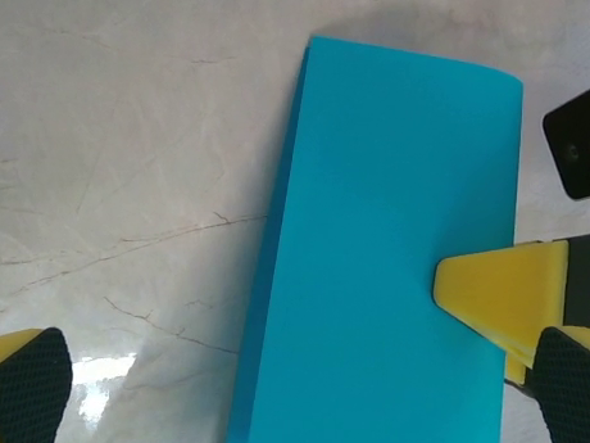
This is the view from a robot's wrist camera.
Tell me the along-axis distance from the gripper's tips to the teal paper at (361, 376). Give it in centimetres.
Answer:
4.4
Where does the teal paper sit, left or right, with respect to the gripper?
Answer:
right
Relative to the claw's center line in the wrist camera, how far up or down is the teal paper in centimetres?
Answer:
down: 5.7
